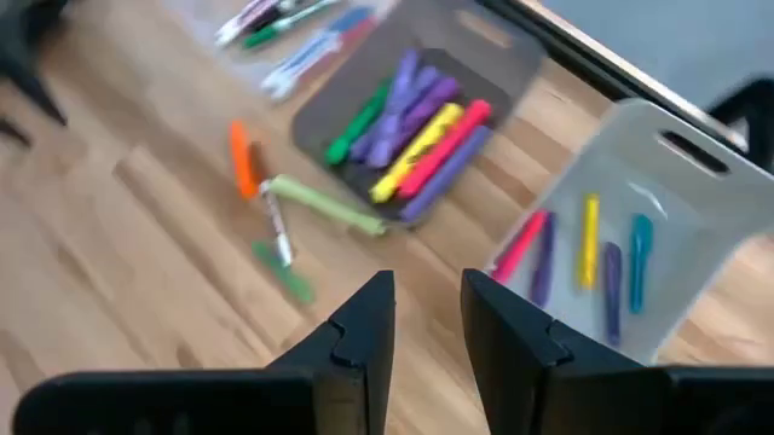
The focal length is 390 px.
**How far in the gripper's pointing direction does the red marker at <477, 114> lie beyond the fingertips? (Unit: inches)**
11 in or so.

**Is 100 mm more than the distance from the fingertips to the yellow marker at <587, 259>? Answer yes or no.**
No

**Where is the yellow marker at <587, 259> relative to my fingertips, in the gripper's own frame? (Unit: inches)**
Move the gripper 6 in to the right, 4 in down and 9 in forward.

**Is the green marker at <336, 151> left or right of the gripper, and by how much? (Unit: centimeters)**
Best guess: 7 cm to the left.

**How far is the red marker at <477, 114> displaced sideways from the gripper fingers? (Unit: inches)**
Just about 3 in to the right.

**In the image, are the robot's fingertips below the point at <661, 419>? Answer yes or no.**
No.

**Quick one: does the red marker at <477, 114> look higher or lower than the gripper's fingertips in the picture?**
The red marker at <477, 114> is higher in the picture.

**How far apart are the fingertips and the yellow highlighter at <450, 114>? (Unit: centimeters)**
About 29 cm.

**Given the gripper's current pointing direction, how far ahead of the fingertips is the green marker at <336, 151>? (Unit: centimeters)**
29 cm or so.

